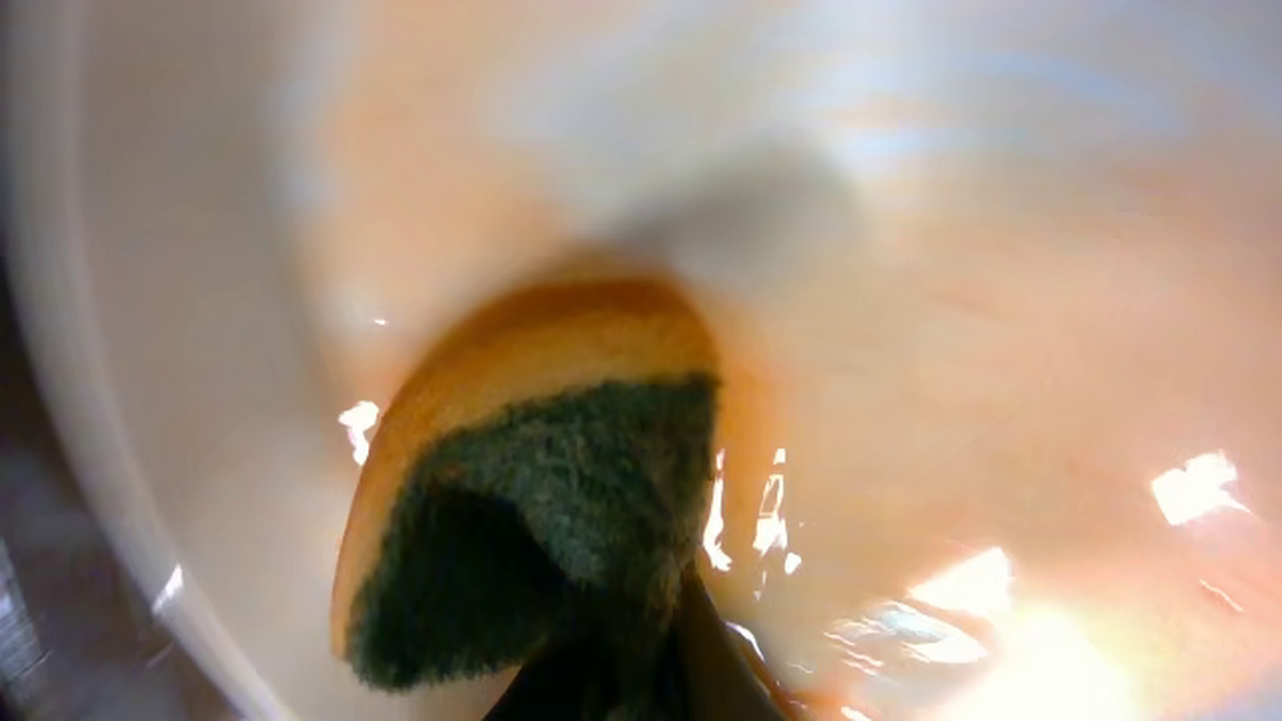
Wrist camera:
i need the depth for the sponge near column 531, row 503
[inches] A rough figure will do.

3 inches

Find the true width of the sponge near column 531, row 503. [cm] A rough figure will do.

5 centimeters

